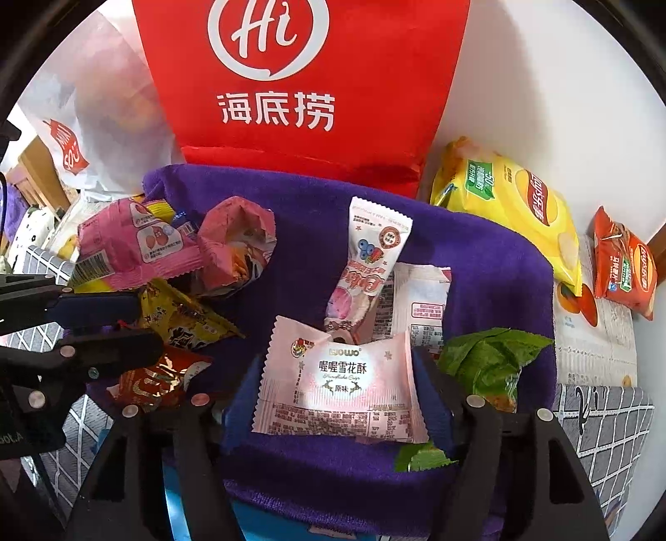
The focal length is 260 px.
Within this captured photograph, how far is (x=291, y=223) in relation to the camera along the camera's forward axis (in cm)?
19.3

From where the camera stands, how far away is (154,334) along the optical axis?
0.297 ft

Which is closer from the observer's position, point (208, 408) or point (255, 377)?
point (208, 408)

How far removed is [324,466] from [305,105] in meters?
0.221

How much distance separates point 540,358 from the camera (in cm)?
12.0

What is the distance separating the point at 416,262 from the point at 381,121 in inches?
3.87

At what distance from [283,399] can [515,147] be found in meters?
0.309

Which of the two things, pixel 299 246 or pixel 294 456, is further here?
pixel 299 246

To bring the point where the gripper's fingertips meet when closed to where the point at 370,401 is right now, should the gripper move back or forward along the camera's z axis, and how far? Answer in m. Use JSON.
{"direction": "back", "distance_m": 0.037}

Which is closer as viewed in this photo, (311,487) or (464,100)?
(311,487)

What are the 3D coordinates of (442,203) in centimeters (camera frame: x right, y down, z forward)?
(8.3, -6.3, 18.5)

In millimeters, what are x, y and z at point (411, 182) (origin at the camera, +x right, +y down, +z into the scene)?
(53, -72, 169)

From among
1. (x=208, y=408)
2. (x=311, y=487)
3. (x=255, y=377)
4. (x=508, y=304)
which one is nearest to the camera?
(x=208, y=408)

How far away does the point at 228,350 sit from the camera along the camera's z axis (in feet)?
0.488

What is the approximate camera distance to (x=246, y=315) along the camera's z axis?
0.527 ft

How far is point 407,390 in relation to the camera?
3.76 inches

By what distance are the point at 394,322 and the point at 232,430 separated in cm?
10.5

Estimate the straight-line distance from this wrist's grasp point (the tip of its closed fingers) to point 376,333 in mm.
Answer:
25

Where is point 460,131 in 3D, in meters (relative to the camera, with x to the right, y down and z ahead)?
(0.128, -0.159, 0.212)

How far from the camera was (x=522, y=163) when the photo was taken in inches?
8.30

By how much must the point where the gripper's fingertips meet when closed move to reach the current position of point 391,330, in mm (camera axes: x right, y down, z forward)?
(29, -10, 14)

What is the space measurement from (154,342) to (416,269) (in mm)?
157

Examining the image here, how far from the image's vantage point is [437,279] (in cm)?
16.1

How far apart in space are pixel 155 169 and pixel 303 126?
0.605ft

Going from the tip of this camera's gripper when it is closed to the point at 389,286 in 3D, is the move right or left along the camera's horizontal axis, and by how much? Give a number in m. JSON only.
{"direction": "right", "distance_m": 0.031}

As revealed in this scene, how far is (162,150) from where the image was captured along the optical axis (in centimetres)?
19.8

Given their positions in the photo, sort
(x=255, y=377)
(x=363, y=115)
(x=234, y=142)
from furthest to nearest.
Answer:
(x=234, y=142), (x=363, y=115), (x=255, y=377)
